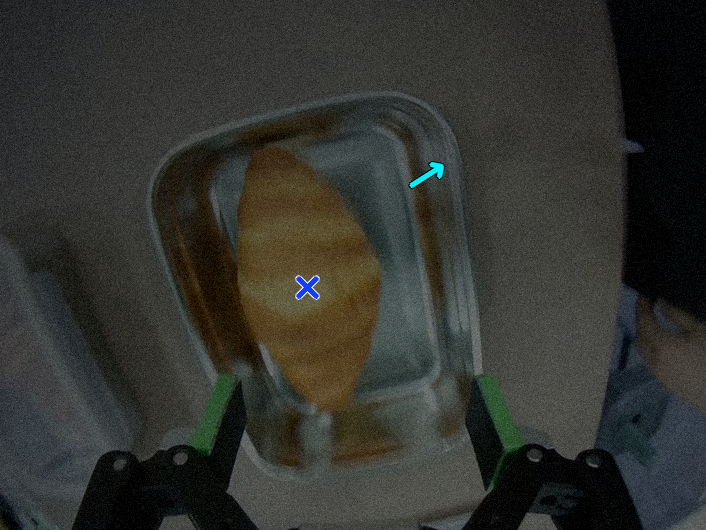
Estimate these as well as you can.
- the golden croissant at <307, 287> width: 6.7 cm
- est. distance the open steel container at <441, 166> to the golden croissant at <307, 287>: 7.6 cm
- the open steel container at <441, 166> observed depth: 15.7 cm
